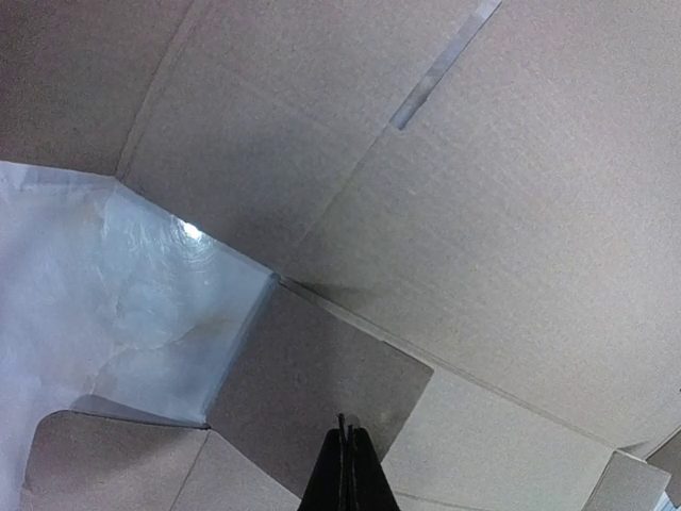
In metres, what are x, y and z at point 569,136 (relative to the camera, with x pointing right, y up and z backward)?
(0.082, 0.043, -0.113)

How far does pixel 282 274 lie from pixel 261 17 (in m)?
0.087

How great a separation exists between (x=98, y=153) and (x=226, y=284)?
6.4 cm

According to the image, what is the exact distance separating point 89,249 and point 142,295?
25mm

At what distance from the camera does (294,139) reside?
113mm

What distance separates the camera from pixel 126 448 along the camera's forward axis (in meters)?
0.110

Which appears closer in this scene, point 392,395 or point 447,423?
point 392,395

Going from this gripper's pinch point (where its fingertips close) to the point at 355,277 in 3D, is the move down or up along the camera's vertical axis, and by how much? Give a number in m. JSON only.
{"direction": "up", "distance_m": 0.044}

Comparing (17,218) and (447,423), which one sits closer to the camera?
(17,218)

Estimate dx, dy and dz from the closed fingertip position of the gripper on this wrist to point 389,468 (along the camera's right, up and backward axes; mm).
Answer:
(18, -34, -39)

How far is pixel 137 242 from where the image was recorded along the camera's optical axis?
113 millimetres

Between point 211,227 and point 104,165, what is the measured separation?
4.4cm

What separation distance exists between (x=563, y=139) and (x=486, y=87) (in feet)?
0.112

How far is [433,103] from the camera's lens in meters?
0.112

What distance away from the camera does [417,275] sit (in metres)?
0.122

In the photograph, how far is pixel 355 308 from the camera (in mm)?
125

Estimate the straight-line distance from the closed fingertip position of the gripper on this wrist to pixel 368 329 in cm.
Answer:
4.4

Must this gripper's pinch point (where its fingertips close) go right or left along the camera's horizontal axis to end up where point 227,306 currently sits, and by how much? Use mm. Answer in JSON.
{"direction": "left", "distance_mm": 40}

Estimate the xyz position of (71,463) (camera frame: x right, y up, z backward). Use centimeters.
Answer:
(-10.3, -7.9, -10.2)

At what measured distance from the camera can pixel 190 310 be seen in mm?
119

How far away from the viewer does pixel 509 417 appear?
0.142 metres

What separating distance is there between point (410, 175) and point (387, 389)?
65mm

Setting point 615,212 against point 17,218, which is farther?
point 615,212

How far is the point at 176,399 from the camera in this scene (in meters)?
0.117

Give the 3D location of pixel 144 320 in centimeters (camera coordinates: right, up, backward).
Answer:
(-6.7, -2.2, -11.4)
